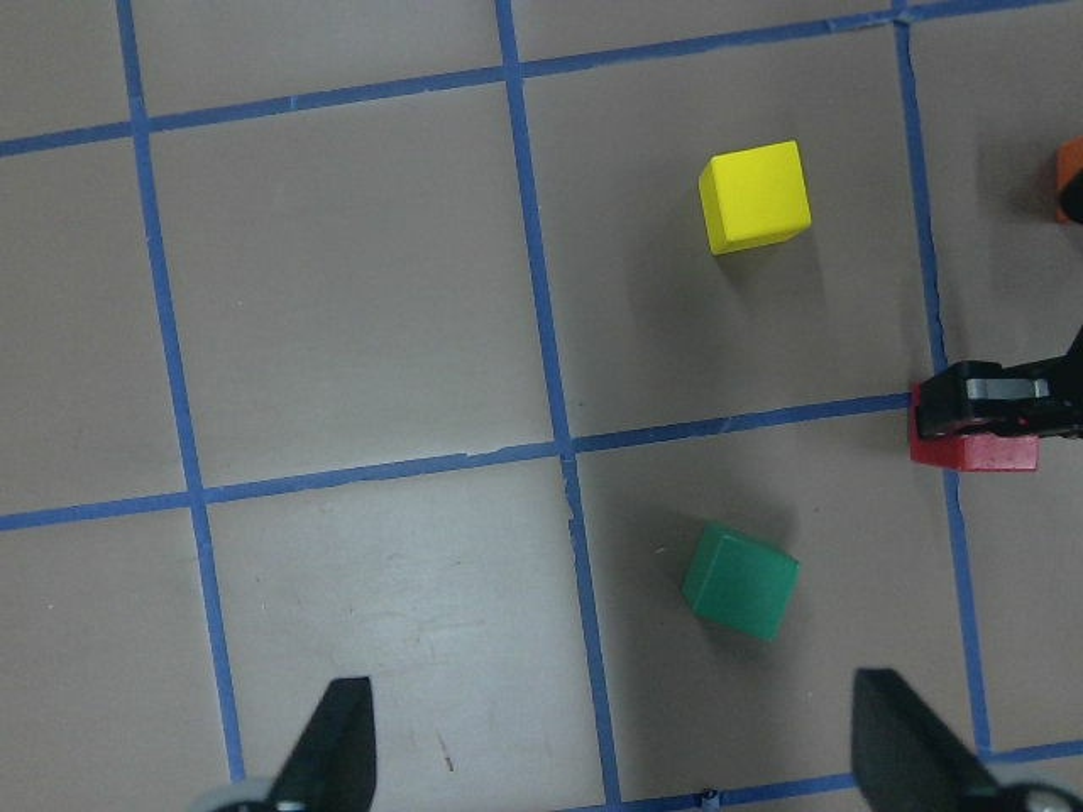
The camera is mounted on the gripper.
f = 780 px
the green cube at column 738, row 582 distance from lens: 18 inches
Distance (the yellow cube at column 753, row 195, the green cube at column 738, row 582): 9 inches
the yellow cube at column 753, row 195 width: 2 inches
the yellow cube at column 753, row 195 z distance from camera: 17 inches
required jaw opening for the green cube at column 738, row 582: 2 inches
